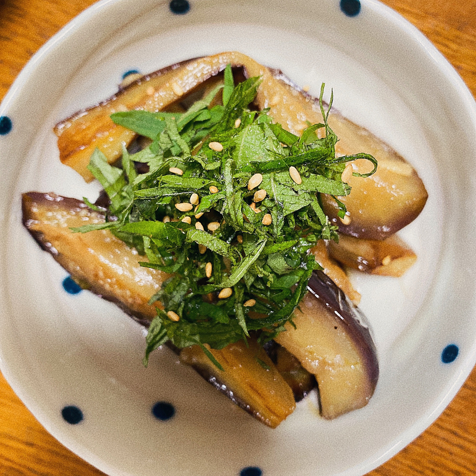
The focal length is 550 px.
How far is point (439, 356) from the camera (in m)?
0.150
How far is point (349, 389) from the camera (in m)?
0.150
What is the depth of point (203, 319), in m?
0.141
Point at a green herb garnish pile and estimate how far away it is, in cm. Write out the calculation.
Position in the image: (230, 212)
Opposite edges: (213, 360), (230, 67)
Apparent size = √((230 - 213)² + (360 - 67)²) = 293 px
Real size ≈ 7.2 cm
Depth = focal length · real size / apparent size = 550 · 7.2 / 293 = 13.5 cm
